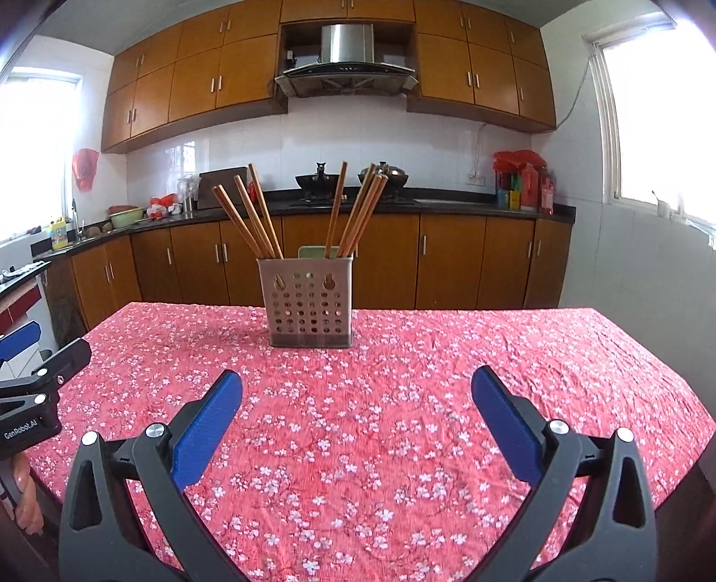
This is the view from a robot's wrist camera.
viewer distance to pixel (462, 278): 1.61 m.
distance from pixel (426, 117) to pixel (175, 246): 1.99 m.
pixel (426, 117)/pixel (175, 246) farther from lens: Pixel (426, 117).
